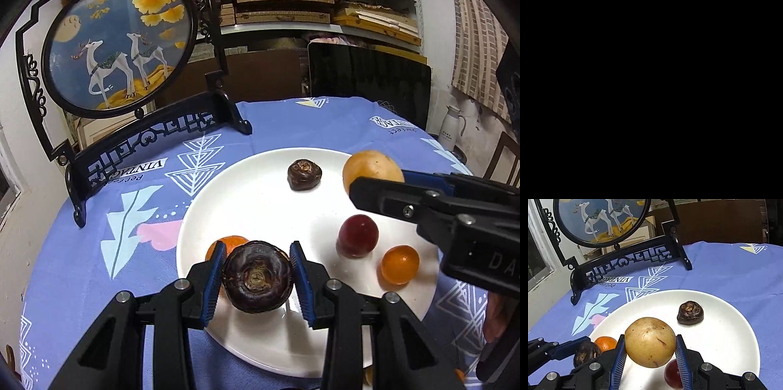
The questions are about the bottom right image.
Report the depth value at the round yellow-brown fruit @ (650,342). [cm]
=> 10.4 centimetres.
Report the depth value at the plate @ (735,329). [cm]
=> 18.3 centimetres.
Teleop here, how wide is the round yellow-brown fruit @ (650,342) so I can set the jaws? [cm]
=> 3.9 centimetres.
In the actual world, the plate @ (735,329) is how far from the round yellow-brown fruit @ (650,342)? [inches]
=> 5.6 inches.
